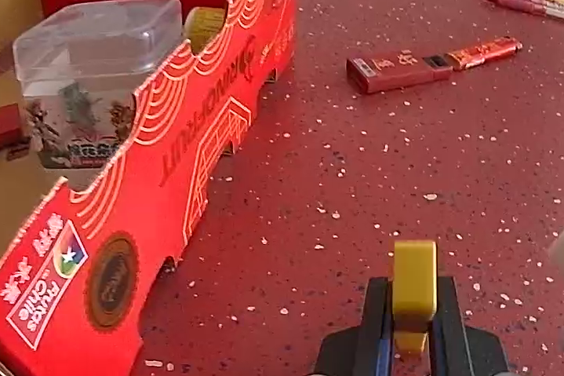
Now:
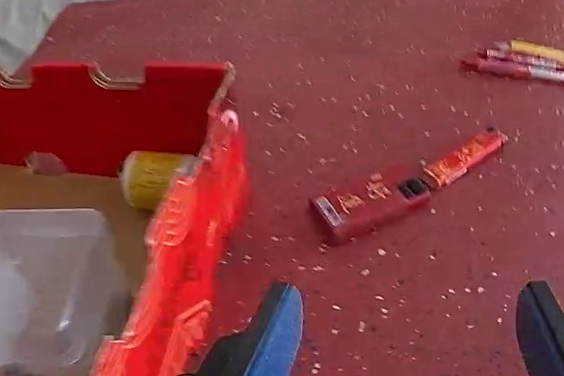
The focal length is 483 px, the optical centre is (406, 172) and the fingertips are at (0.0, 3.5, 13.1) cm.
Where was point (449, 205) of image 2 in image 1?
[468, 82]
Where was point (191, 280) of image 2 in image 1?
[244, 76]
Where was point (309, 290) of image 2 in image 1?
[340, 120]
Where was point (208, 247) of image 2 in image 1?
[260, 63]
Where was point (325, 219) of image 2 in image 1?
[360, 72]
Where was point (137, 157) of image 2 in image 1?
[198, 11]
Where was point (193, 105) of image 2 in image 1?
out of view
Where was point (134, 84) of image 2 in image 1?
out of view
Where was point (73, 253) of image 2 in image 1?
[150, 10]
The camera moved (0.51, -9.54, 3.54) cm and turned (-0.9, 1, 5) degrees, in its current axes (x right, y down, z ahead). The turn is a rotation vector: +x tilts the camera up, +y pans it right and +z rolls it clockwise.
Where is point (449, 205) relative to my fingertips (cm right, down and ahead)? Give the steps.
In image 1: (468, 82)
Lens distortion: small
With the camera's turn undone = (468, 82) rotated by (0.9, -1, -5) degrees = (451, 70)
Disparity in y = 70 - 205 = -135 px
Pixels from centre = 70 - 172 = -102 px
Depth = (focal length * move down - pixels from centre * move ahead) / disparity = (483 * (-9.54) - (-102) * 3.54) / (-135) = (-4607.82 - (-361.08)) / (-135) = -4246.74 / (-135) = 31.5 cm
Right of the camera = (x - centre x) * depth / focal length = (449 - 406) * 31.5 / 483 = 2.8 cm
Down from the camera = (y - centre y) * depth / focal length = (205 - 172) * 31.5 / 483 = 2.2 cm
From the fingertips = (right, down, depth) - fingertips = (2.8, 2.2, 31.5) - (0.0, 3.5, 13.1) = (2.8, -1.3, 18.4) cm
If I closed now, would that point be between the fingertips? no
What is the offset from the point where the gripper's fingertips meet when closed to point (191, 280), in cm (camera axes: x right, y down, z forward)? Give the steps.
In image 1: (244, 76)
Lens distortion: too large to triangulate
Depth by eye ≈ 20.0 cm
Right of the camera ≈ -9.8 cm
Down from the camera ≈ 4.9 cm
From the fingertips = (right, down, depth) - fingertips = (-9.8, 4.9, 20.0) - (0.0, 3.5, 13.1) = (-9.8, 1.4, 6.9) cm
If I closed now, would that point be between the fingertips? no
